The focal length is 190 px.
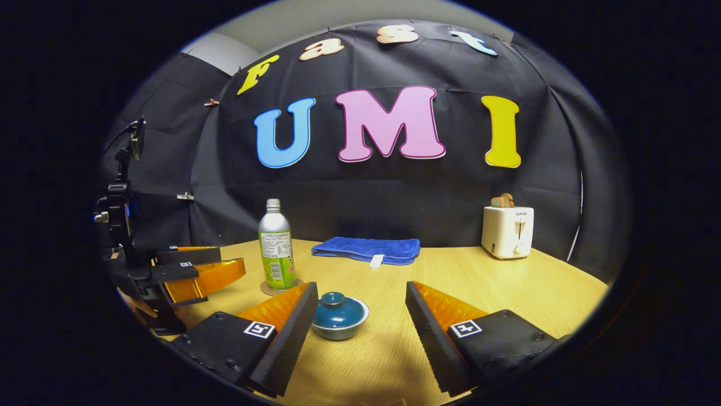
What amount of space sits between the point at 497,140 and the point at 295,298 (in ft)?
2.301

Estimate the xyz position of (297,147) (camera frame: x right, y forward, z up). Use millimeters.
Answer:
(-263, 671, 283)

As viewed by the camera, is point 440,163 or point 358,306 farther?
point 440,163

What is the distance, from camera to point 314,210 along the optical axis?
2.414 ft

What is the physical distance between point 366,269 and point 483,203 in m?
0.479

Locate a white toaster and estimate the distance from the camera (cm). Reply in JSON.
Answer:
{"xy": [507, 231], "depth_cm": 37.0}

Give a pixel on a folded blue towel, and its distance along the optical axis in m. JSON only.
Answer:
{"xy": [369, 248], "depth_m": 0.600}

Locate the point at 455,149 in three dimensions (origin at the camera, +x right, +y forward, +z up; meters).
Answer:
(0.317, 0.525, 0.224)

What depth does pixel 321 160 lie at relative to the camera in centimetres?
67.2

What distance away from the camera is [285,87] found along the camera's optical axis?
2.042 ft

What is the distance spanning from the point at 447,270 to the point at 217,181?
1.162 m

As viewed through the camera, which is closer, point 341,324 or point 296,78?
point 341,324

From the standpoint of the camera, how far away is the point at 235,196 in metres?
0.842

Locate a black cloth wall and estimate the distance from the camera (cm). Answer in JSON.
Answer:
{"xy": [366, 192], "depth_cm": 66.0}

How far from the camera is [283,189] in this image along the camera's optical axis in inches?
29.42

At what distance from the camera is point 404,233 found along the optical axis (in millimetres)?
662

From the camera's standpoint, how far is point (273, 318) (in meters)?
0.081

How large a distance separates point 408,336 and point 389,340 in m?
0.026

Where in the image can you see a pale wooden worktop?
(507,293)

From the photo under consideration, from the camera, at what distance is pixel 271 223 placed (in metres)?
0.291

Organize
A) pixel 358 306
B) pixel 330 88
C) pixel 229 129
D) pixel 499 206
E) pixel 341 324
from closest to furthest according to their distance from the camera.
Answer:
pixel 341 324 < pixel 358 306 < pixel 499 206 < pixel 330 88 < pixel 229 129
